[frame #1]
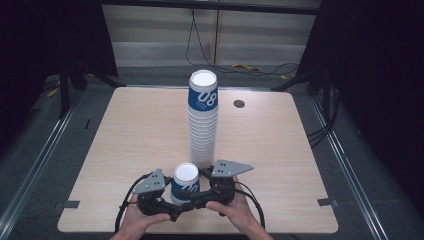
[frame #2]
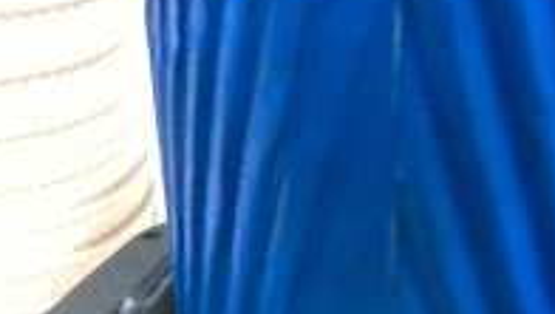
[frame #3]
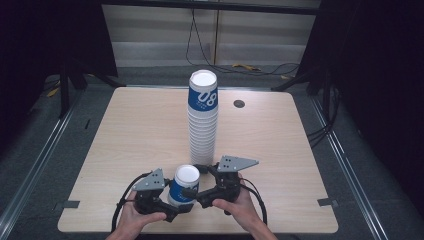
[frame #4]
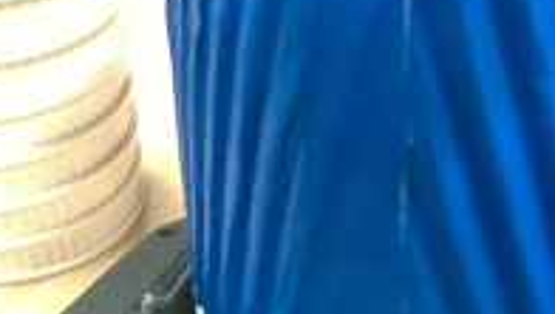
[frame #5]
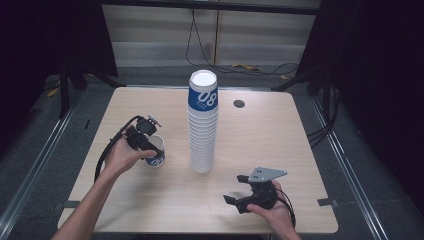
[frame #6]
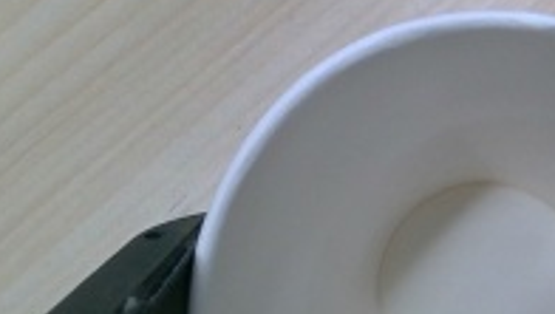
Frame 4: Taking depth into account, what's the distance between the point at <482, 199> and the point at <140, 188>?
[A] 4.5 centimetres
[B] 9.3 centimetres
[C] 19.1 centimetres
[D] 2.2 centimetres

C

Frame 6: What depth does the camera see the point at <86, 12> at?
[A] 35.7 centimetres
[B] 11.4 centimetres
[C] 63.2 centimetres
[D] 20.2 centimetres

D

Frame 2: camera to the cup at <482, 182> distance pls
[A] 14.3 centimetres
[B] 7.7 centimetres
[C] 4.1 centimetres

C

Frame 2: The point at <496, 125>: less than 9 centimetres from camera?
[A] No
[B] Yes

B

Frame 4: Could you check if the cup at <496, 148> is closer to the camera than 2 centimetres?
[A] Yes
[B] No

B

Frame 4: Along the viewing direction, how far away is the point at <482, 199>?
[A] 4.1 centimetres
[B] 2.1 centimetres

A

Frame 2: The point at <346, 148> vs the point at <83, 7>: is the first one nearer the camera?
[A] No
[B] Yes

B

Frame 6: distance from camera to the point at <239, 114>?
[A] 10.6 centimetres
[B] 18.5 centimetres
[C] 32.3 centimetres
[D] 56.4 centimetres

B

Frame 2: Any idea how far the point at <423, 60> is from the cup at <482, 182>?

0.9 centimetres

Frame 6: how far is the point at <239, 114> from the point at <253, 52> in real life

1.9 centimetres

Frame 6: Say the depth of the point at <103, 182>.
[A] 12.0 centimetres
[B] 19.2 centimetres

B

